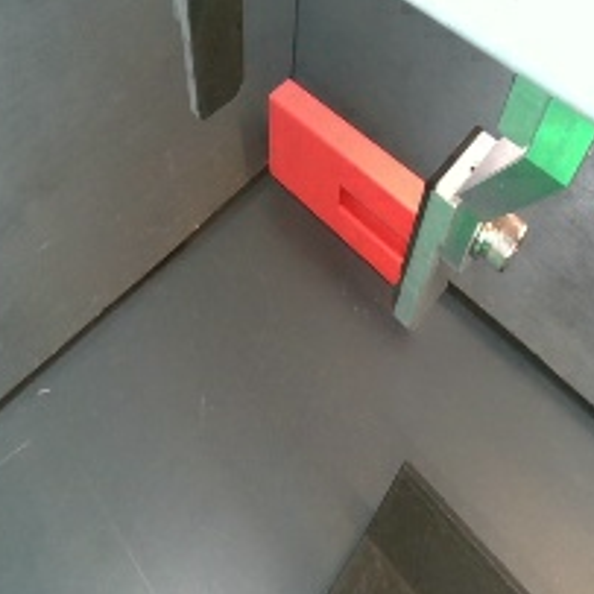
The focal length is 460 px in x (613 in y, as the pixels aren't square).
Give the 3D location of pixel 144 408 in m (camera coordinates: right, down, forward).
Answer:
(-0.101, 0.055, 0.302)

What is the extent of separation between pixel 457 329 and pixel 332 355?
0.094 meters

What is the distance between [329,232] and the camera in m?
0.375

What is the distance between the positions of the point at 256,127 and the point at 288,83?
1.73 inches

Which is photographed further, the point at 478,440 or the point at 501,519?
the point at 478,440

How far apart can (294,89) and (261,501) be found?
0.750 ft

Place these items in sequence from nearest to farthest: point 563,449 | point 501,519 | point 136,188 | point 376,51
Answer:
point 501,519
point 563,449
point 136,188
point 376,51

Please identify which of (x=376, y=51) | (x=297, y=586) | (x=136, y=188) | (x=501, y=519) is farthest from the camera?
(x=376, y=51)

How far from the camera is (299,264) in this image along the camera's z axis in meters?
0.359

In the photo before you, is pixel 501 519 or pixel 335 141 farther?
pixel 335 141

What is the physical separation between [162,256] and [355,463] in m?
0.181

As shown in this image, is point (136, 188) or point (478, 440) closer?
point (478, 440)

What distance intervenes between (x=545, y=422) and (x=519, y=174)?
25.8 centimetres

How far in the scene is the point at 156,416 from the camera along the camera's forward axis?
29.9cm

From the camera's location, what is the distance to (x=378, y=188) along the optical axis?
31.4 cm

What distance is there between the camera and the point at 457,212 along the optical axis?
10.6 centimetres

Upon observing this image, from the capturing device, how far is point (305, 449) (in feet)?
0.966

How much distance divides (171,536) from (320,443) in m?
0.099

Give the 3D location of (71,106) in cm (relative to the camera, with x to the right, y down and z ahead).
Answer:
(-15.5, -9.8, 30.4)

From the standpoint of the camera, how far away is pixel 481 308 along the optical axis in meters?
0.346

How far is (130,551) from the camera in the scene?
26.3 cm

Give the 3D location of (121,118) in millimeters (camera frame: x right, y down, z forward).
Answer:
(-128, -97, 323)

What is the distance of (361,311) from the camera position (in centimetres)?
34.2
